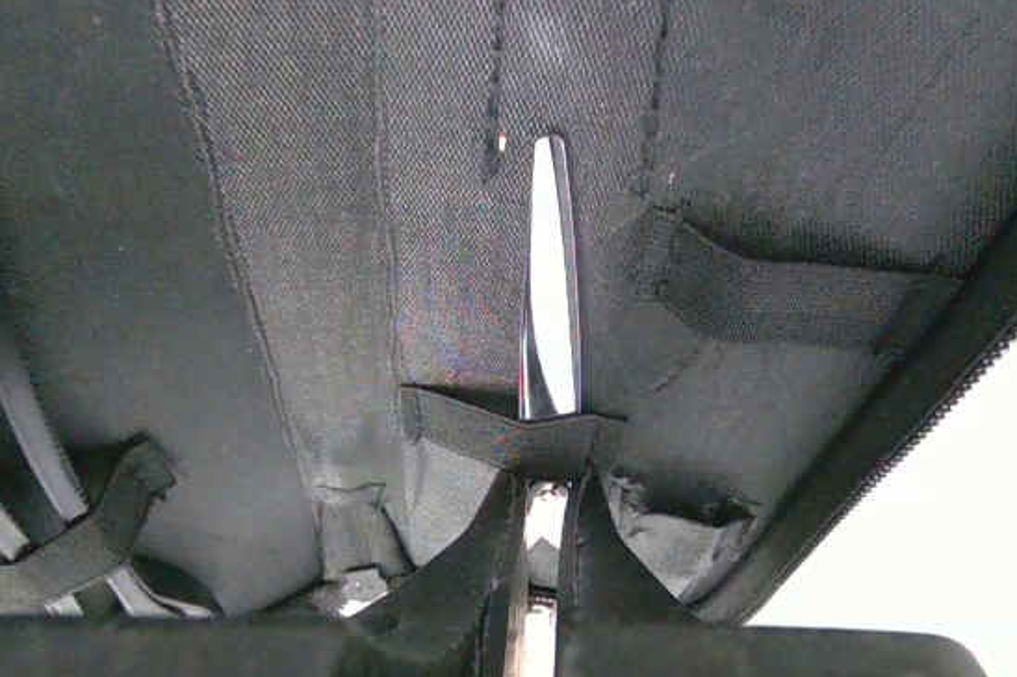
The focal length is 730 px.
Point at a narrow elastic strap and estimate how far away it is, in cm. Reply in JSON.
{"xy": [509, 436], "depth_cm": 13.6}
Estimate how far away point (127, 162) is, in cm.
10.4
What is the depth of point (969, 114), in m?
0.082
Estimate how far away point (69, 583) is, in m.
0.135
